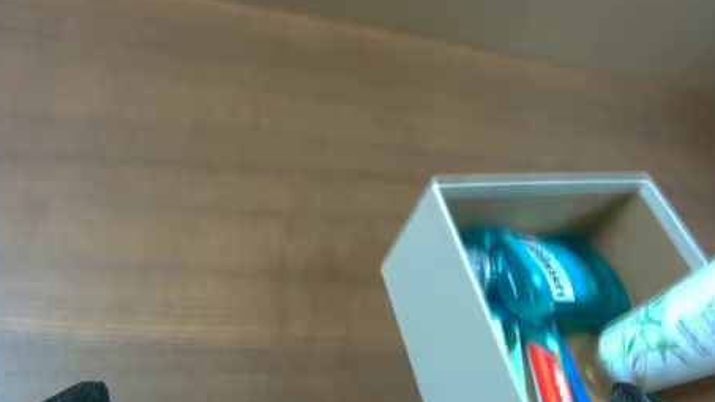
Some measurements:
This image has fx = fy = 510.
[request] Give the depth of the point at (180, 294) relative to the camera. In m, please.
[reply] 0.332 m
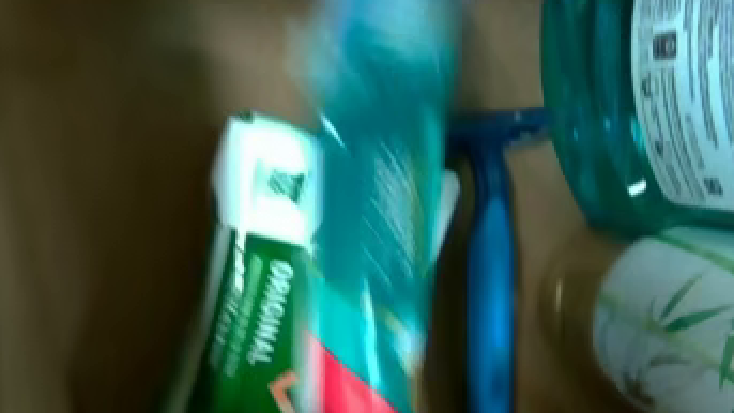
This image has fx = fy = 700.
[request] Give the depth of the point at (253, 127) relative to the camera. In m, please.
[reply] 0.155 m
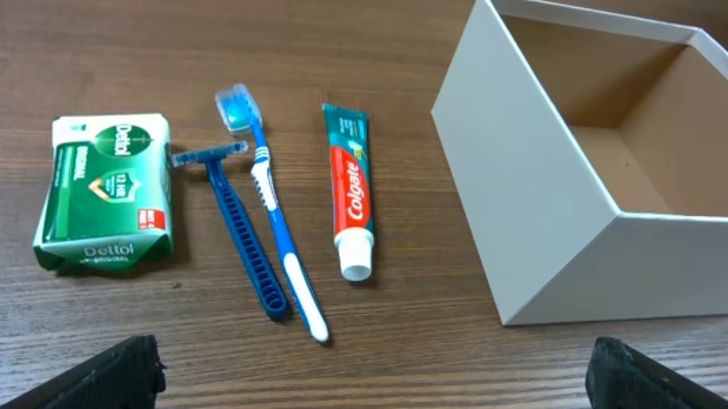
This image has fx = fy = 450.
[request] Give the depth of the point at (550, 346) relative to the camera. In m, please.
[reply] 0.246 m
